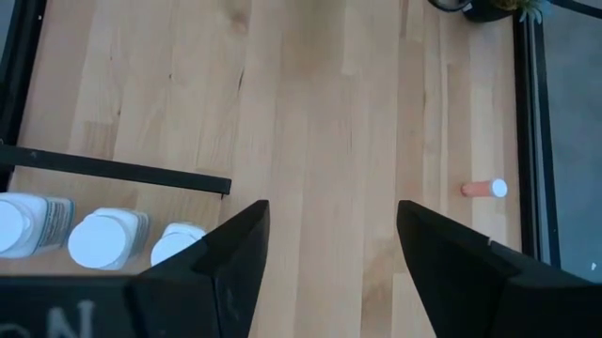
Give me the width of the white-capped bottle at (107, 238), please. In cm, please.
4.9 centimeters
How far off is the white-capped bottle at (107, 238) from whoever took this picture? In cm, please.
23.3 centimeters
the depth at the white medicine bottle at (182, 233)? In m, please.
0.251 meters
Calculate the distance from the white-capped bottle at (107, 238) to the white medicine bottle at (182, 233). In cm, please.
5.5 centimeters
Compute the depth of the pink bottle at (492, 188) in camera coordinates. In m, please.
0.427 meters
